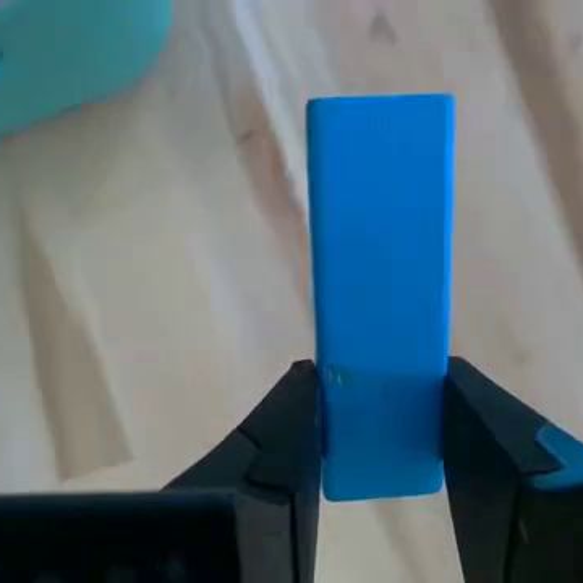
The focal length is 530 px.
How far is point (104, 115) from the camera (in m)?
0.199
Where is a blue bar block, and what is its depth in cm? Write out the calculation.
Location: (381, 138)
Opposite edges: (380, 97), (380, 496)
Span in pixels = 496 - 97 = 399 px
Actual span ≈ 7.1 cm
Distance from the camera = focal length · actual span / span in pixels = 530 · 7.1 / 399 = 9.4 cm
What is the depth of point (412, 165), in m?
0.087
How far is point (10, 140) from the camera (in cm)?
20.3
